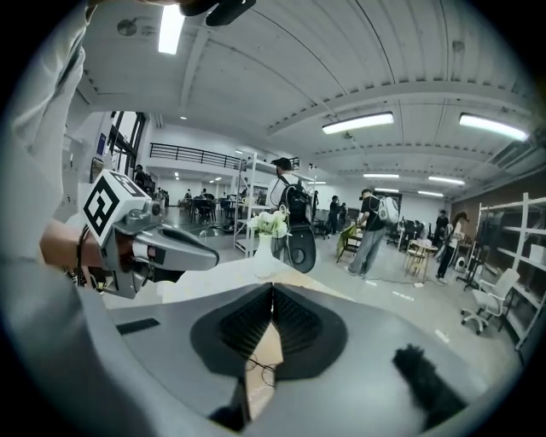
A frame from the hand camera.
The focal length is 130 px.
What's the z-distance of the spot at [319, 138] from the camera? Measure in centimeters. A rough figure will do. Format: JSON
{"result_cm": 289}
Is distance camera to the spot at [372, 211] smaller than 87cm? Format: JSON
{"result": false}
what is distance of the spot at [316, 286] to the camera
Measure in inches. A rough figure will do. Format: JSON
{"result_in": 21}
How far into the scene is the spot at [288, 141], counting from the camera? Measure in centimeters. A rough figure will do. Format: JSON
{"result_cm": 323}
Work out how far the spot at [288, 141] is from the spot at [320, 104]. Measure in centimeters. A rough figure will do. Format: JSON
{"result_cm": 160}
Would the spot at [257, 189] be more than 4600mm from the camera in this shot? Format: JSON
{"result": false}
